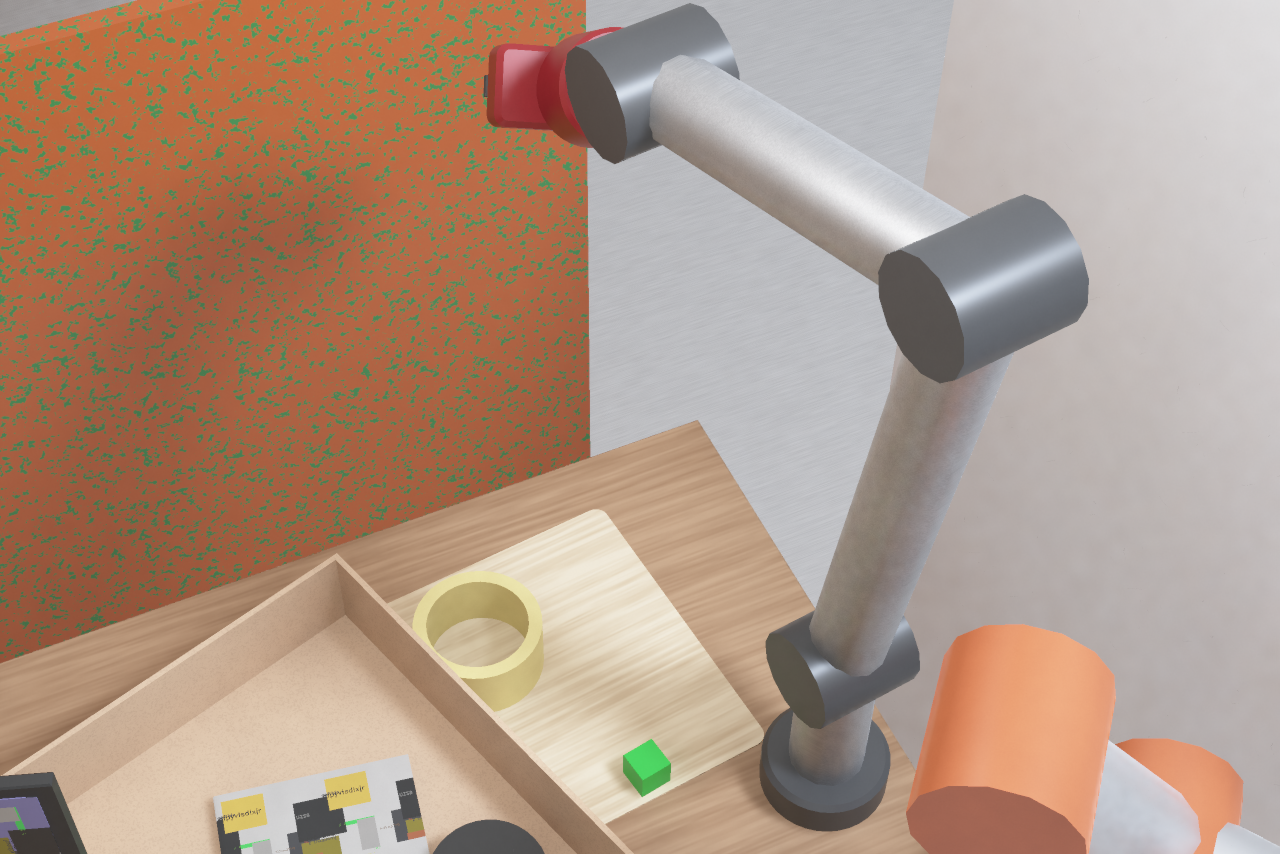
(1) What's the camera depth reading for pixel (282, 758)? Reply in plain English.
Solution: Around 4.8 ft.
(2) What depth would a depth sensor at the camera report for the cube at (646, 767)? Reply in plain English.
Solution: Around 4.7 ft.
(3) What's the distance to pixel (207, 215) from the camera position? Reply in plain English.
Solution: Roughly 5.3 ft.
